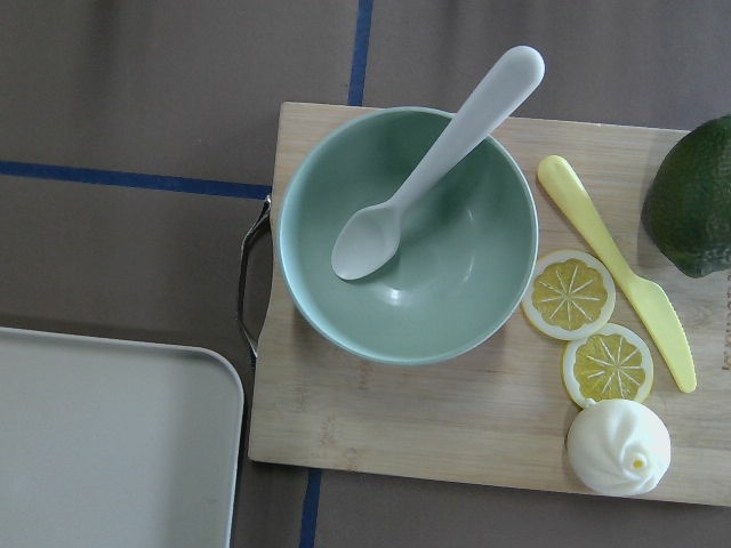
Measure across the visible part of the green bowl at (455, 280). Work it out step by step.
True size ≈ 13.6 cm
Opposite edges: (295, 173), (519, 301)
Apparent size = √((519 - 295)² + (301 - 173)²) = 258 px
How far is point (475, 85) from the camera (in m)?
0.36
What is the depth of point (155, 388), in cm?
36.5
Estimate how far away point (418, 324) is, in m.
0.31
